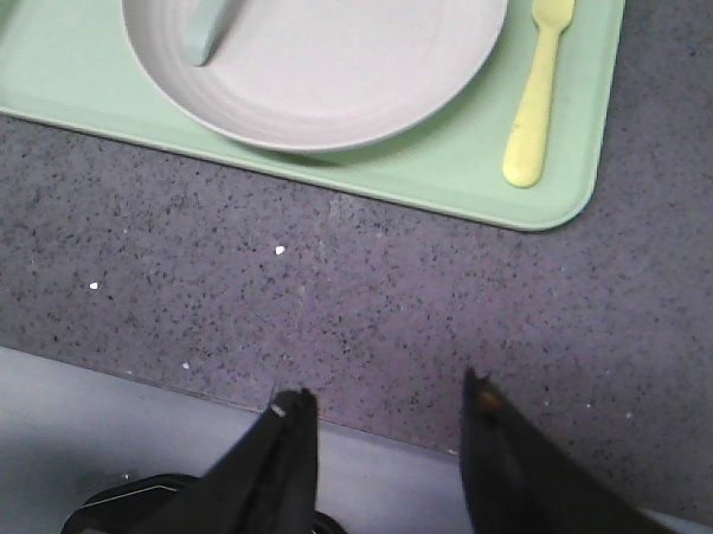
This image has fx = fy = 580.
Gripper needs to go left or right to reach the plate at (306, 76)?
left

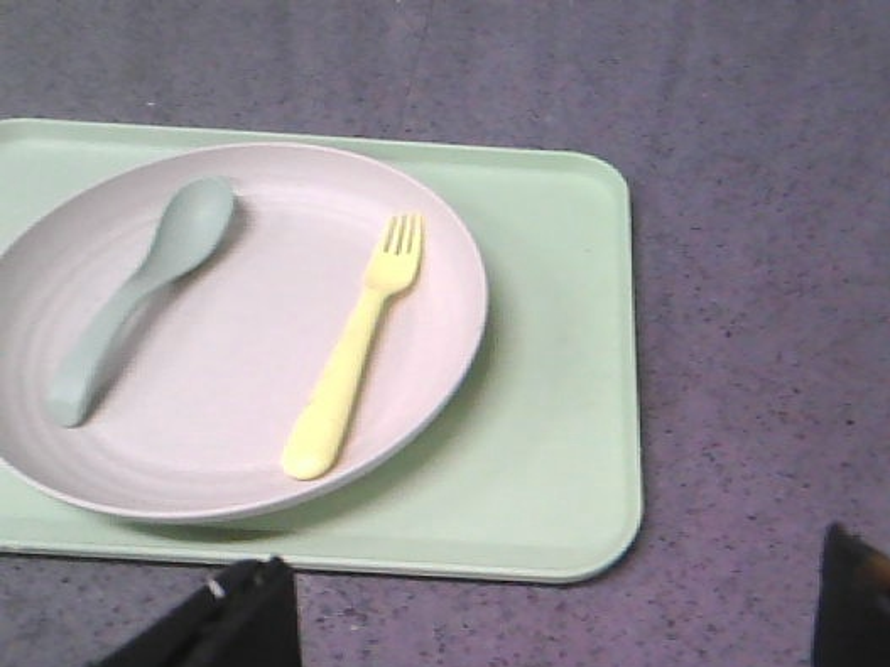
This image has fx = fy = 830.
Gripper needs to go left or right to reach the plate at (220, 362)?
left

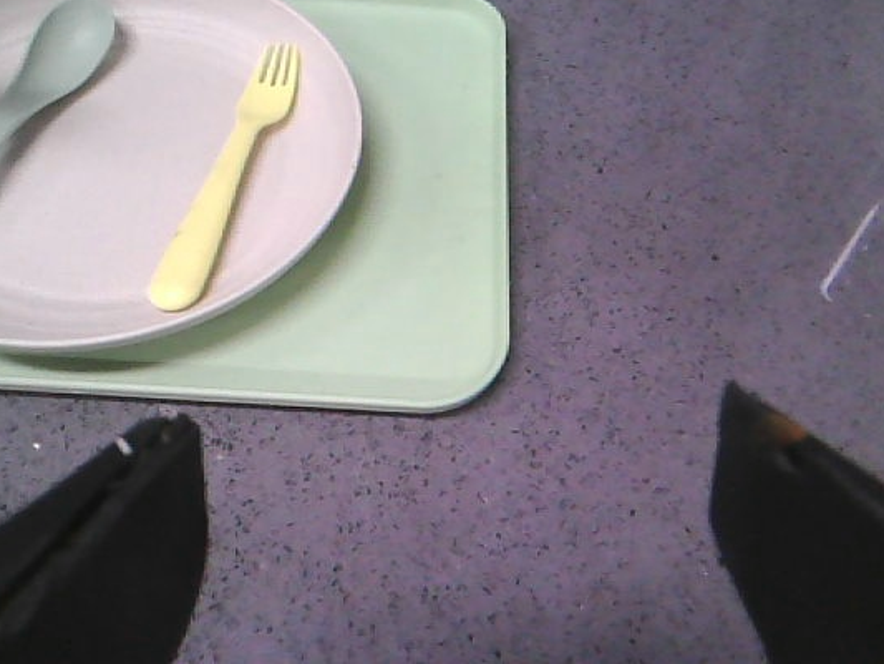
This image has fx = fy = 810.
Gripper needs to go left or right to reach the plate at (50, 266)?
left

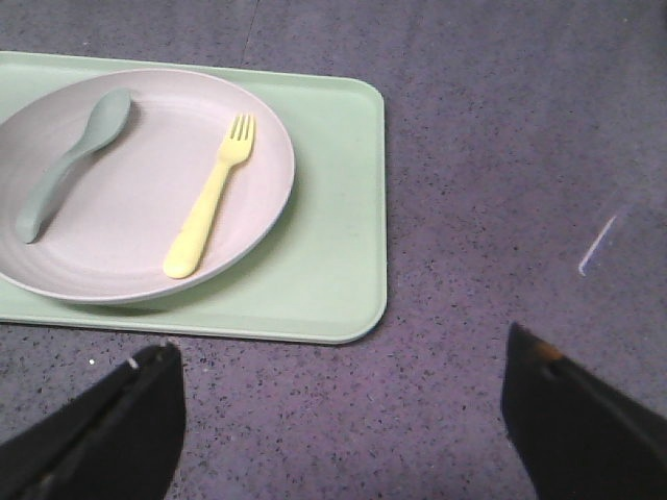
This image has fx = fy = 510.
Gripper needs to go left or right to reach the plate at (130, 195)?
left

